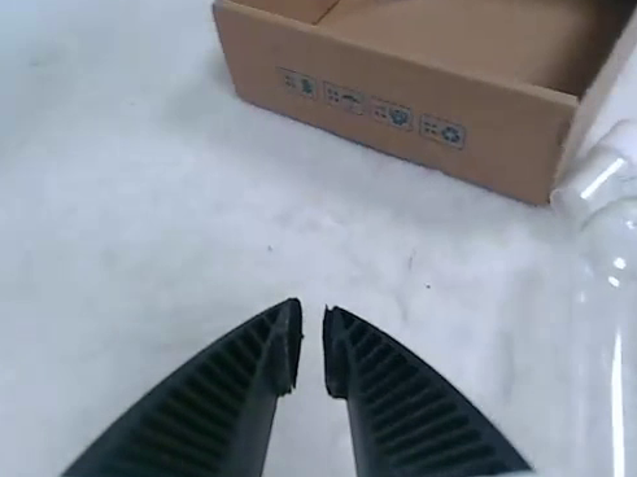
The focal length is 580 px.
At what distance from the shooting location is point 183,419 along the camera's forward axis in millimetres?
97

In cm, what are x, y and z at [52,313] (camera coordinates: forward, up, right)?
(24.4, -3.1, -10.9)

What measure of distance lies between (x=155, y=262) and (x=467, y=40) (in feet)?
0.697

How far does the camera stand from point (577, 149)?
249 millimetres

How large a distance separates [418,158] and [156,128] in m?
0.141

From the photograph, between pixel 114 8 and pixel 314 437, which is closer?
pixel 314 437

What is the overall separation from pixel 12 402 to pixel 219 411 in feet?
0.521

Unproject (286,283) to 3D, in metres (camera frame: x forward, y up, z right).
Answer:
(0.238, -0.018, -0.013)

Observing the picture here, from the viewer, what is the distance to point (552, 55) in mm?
312

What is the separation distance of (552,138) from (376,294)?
86 millimetres

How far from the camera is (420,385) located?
108 millimetres

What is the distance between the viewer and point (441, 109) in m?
0.225

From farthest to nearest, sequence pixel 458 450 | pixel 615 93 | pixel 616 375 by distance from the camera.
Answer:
pixel 615 93 → pixel 616 375 → pixel 458 450

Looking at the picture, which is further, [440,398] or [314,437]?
[314,437]

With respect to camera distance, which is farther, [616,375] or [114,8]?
[114,8]

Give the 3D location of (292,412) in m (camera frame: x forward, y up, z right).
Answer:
(0.205, -0.061, -0.009)

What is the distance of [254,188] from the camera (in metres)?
0.274

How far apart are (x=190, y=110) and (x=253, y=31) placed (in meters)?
0.069

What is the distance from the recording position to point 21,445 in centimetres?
21.1

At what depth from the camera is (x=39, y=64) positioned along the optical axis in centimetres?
36.2

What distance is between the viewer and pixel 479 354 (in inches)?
8.12

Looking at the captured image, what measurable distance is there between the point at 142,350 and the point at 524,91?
169 millimetres

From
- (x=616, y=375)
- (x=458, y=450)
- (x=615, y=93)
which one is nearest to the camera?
(x=458, y=450)
